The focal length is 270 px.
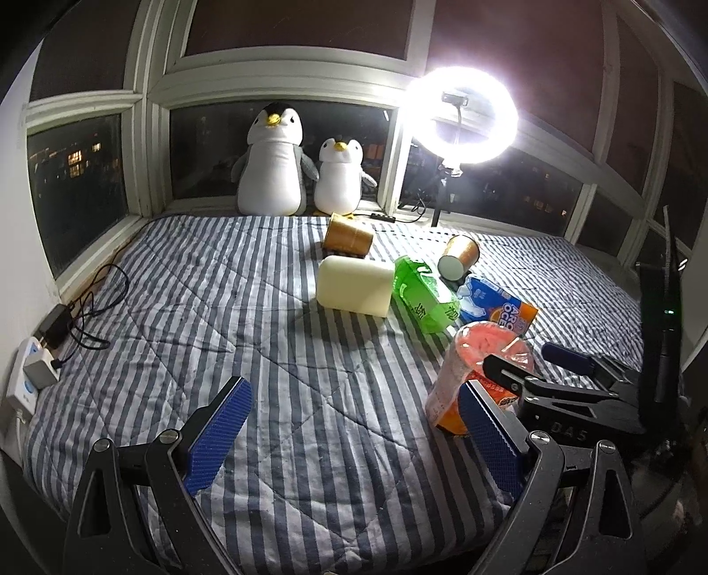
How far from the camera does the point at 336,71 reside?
49.1 centimetres

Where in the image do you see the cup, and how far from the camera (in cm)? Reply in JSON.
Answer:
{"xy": [463, 253], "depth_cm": 47.4}

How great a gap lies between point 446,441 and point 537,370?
20.5 centimetres

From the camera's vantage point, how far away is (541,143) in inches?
25.64

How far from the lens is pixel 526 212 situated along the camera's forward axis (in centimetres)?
88.3

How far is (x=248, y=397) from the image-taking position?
0.110m

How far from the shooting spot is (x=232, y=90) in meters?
0.479

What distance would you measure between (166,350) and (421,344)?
32.8 cm

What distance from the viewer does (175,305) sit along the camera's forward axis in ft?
1.092

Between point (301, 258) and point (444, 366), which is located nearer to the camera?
point (444, 366)

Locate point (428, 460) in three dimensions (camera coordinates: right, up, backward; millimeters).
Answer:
(69, -151, -219)

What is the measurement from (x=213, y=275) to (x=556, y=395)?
46.0cm

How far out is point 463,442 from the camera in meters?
0.237

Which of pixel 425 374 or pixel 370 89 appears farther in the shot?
pixel 370 89

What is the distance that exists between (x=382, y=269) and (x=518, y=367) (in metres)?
0.216

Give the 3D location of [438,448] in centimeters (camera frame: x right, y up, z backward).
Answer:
(8.1, -14.5, -23.1)

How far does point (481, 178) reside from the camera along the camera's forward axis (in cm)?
78.5

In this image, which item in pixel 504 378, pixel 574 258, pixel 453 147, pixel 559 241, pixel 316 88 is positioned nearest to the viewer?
pixel 504 378
